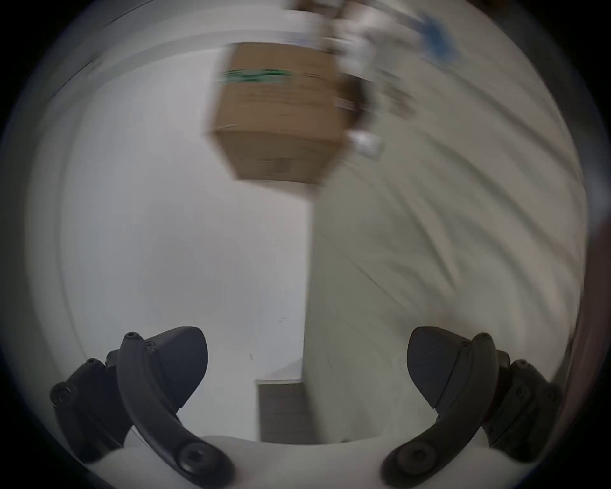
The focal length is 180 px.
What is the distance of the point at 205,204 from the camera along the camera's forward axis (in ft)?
3.359

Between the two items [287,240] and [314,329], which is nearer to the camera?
[314,329]

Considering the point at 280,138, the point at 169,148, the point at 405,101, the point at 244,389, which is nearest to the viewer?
the point at 405,101

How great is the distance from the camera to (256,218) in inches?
43.44

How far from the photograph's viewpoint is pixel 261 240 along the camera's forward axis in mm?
1118

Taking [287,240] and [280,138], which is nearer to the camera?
[280,138]

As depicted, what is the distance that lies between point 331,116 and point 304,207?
66.9 cm

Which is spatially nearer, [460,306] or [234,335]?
[460,306]

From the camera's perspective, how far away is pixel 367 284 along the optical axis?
0.482 m

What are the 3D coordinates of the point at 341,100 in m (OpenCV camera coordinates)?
(0.139, -0.550, 0.539)

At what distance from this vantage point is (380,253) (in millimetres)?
425

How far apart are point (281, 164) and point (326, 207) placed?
30.2 centimetres

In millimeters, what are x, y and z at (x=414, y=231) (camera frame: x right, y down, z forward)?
(213, -26, 311)

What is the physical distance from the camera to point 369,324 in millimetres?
448

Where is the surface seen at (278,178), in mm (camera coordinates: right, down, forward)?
(-167, -409, 1053)

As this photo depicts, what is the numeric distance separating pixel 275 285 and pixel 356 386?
0.812 m

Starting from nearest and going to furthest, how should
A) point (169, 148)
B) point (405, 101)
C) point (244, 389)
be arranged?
point (405, 101), point (169, 148), point (244, 389)

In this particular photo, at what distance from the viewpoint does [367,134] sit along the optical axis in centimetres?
40.4

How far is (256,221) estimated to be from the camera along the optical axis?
3.624 ft

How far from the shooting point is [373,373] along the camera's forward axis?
38.9 centimetres

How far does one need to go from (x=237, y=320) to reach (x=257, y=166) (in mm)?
978

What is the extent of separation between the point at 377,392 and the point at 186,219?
50.59 inches

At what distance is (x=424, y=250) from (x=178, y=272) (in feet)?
4.259
